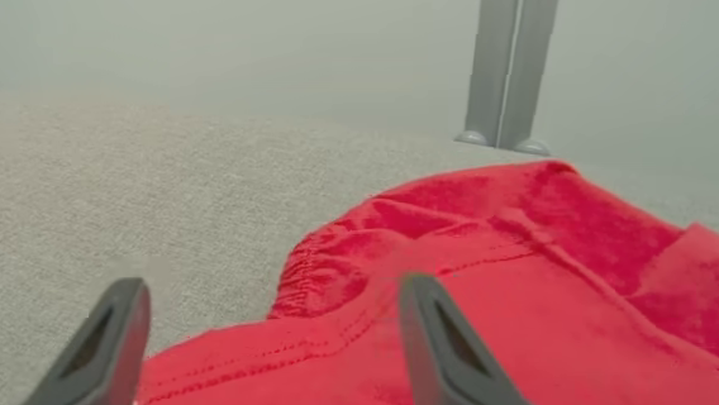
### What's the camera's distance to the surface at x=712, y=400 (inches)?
About 6.2 in

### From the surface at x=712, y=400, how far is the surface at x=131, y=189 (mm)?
About 302 mm

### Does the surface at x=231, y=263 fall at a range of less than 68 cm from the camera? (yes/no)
Yes

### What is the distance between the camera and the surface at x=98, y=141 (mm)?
About 424 mm

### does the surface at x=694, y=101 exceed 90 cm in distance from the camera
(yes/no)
No

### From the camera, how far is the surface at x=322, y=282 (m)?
About 0.214 m

